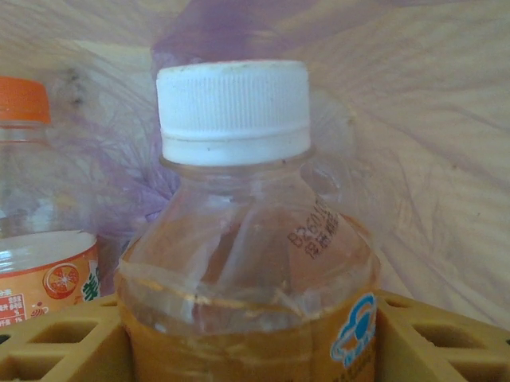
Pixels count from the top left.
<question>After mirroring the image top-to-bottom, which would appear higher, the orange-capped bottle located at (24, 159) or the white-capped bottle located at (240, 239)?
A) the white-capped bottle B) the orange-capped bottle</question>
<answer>A</answer>
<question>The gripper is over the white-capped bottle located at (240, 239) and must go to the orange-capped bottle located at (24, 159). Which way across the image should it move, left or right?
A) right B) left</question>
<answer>B</answer>
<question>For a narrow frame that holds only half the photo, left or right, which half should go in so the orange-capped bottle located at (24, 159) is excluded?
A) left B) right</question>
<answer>B</answer>
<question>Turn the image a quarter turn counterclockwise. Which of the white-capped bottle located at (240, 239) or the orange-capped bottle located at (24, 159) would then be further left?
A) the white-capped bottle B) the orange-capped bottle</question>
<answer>B</answer>
